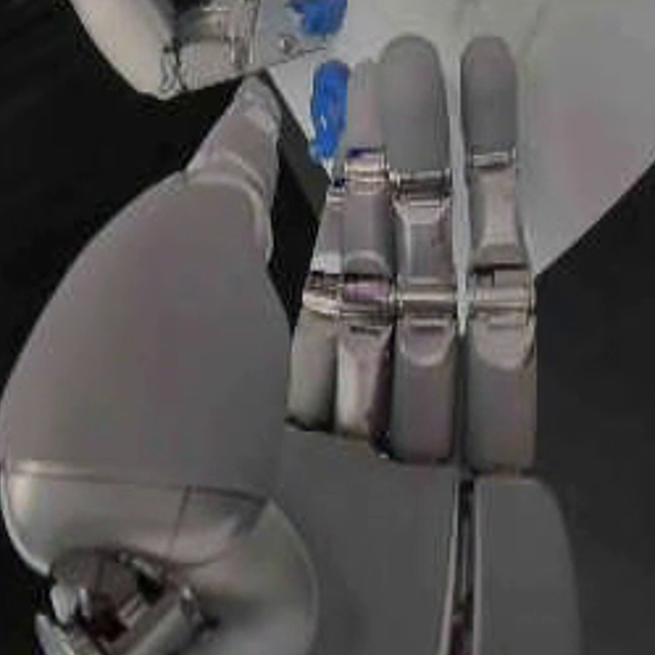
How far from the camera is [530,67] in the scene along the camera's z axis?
98 millimetres

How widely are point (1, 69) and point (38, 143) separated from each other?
0.392 meters

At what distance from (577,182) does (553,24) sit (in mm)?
43

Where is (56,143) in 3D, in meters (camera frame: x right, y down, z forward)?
(-0.774, -0.392, 0.768)

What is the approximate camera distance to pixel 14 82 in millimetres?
758

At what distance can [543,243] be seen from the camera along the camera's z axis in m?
0.135

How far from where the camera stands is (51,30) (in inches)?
32.05

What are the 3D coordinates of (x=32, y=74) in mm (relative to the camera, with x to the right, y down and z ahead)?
(-970, -627, 779)

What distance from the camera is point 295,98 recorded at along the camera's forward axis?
11.89 inches

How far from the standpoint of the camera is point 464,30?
0.112 m

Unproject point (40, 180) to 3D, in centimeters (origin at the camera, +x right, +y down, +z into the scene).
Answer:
(-78.6, -29.0, 73.8)

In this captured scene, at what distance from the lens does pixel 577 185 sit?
4.18 inches

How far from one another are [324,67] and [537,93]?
14.9 centimetres

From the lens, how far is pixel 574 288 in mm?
133

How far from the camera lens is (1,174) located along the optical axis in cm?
70.8
